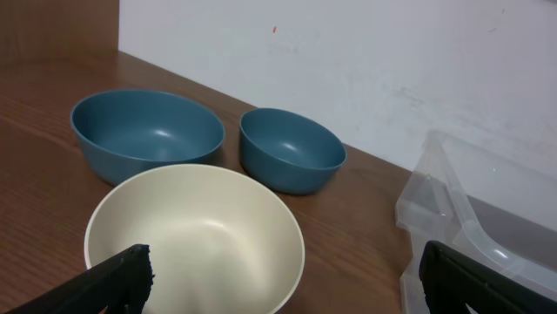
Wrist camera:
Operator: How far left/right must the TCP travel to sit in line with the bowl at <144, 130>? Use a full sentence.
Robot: The TCP must translate sideways to align with the bowl at <144, 130>, by 19 cm left.
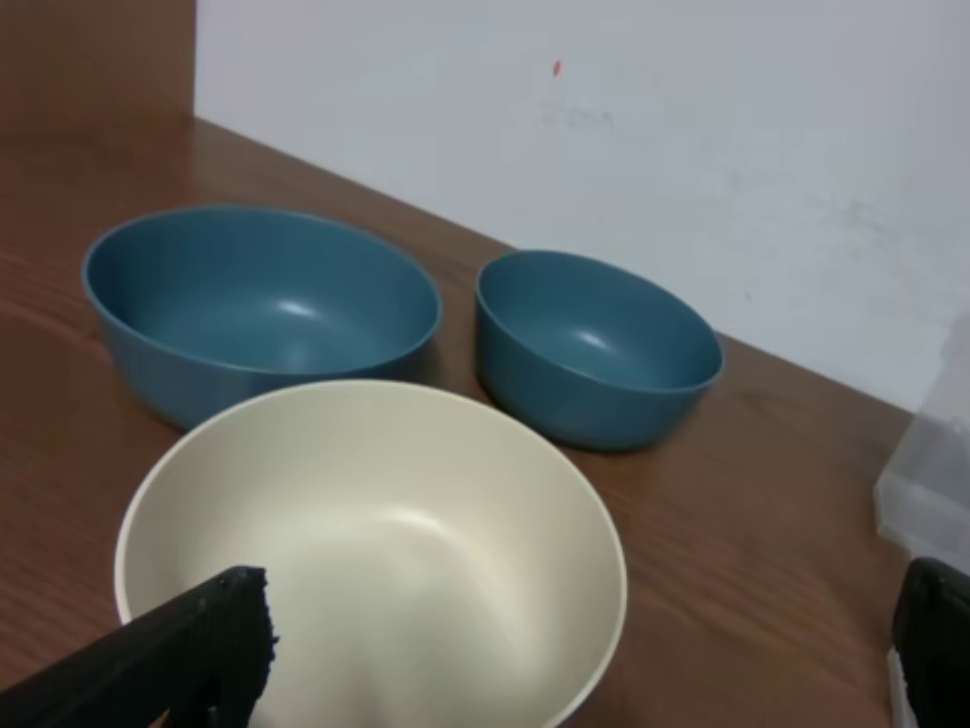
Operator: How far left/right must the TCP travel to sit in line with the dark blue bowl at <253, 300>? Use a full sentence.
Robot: The TCP must translate sideways to align with the dark blue bowl at <253, 300>, by 19 cm left.
